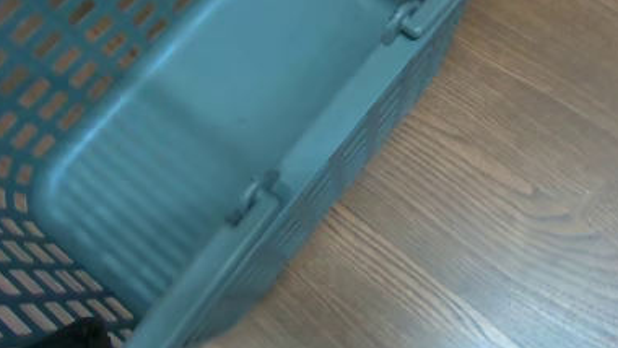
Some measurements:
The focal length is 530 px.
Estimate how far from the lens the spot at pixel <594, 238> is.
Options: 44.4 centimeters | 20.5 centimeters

44.4 centimeters

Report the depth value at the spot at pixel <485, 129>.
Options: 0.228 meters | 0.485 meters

0.485 meters

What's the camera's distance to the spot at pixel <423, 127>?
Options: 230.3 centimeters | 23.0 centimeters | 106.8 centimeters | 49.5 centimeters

49.5 centimeters

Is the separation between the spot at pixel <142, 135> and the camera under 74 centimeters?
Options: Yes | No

Yes

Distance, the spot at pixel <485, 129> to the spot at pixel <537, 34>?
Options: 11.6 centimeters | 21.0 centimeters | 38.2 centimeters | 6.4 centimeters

11.6 centimeters

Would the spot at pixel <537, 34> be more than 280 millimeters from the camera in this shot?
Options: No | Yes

Yes

